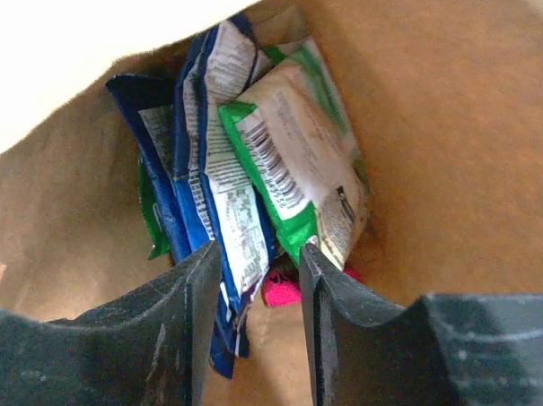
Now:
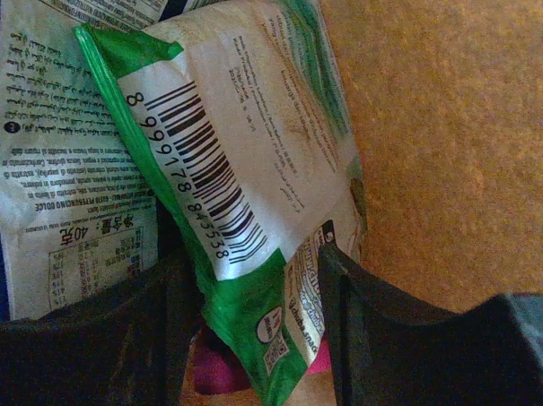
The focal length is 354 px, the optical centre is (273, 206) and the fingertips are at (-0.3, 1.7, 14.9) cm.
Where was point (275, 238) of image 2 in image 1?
[309, 195]
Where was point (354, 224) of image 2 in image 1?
[357, 188]
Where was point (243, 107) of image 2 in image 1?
[285, 128]
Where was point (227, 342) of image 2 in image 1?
[291, 256]
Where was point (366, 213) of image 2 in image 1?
[367, 181]
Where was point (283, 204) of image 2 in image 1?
[311, 177]
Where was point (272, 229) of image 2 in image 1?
[306, 190]
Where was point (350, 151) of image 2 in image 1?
[351, 142]
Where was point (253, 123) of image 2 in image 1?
[291, 135]
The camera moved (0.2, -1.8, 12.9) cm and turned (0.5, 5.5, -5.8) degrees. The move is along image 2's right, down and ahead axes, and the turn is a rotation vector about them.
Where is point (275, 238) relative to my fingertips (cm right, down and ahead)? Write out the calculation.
In image 1: (309, 195)
Lens distortion: small
With the camera's turn undone = (309, 195) rotated by (-0.5, -5.5, 5.8) degrees = (276, 200)
Disparity in y = 200 - 238 = -38 px
Pixels from centre = 200 - 206 = -6 px
Depth = (focal length * move down - pixels from centre * move ahead) / disparity = (354 * (-1.8) - (-6) * 12.9) / (-38) = (-637.2 - (-77.4)) / (-38) = -559.8 / (-38) = 14.7 cm
Right of the camera = (x - centre x) * depth / focal length = (275 - 273) * 14.7 / 354 = 0.1 cm
Down from the camera = (y - centre y) * depth / focal length = (238 - 206) * 14.7 / 354 = 1.3 cm
Offset = (right, down, depth) - fingertips = (0.1, 1.3, 14.7) - (-0.3, 1.7, 14.9) = (0.4, -0.4, -0.2) cm
Between the fingers? yes
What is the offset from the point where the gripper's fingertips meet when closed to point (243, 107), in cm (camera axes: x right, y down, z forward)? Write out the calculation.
In image 1: (285, 128)
Lens distortion: small
With the camera's turn undone = (285, 128) rotated by (-0.5, -5.5, 5.8) degrees = (259, 131)
Disparity in y = 131 - 107 = 24 px
Pixels from centre = 131 - 206 = -75 px
Depth = (focal length * move down - pixels from centre * move ahead) / disparity = (354 * (-1.8) - (-75) * 12.9) / 24 = (-637.2 - (-967.5)) / 24 = 330.3 / 24 = 13.8 cm
Right of the camera = (x - centre x) * depth / focal length = (243 - 273) * 13.8 / 354 = -1.2 cm
Down from the camera = (y - centre y) * depth / focal length = (107 - 206) * 13.8 / 354 = -3.9 cm
Offset = (right, down, depth) - fingertips = (-1.2, -3.9, 13.8) - (-0.3, 1.7, 14.9) = (-0.9, -5.6, -1.1) cm
Between the fingers? no
